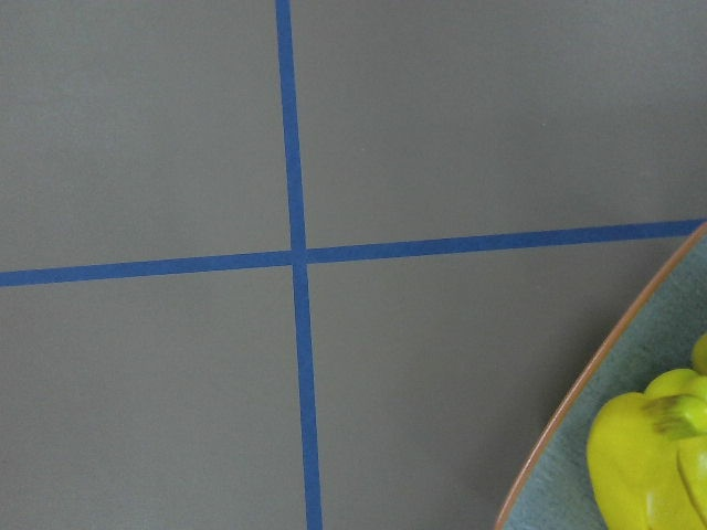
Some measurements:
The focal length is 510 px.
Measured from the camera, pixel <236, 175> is 0.345 metres away.
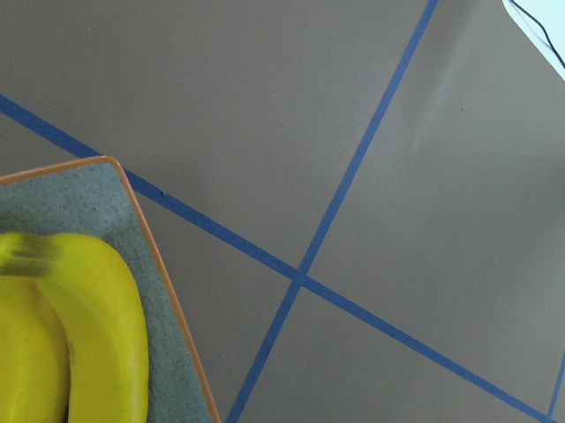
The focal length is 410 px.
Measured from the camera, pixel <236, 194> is 0.328 metres away.
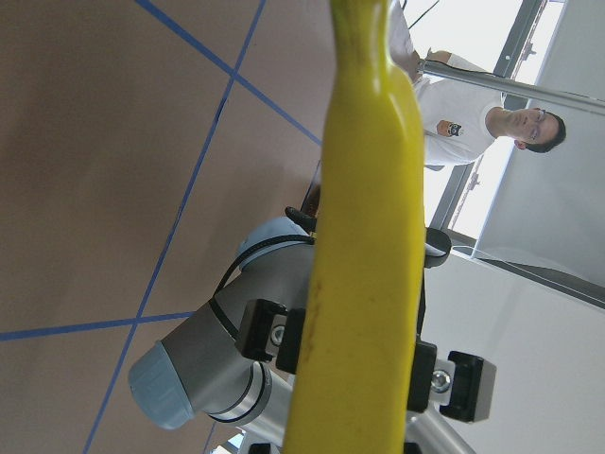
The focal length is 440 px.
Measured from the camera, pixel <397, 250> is 0.111 metres away.
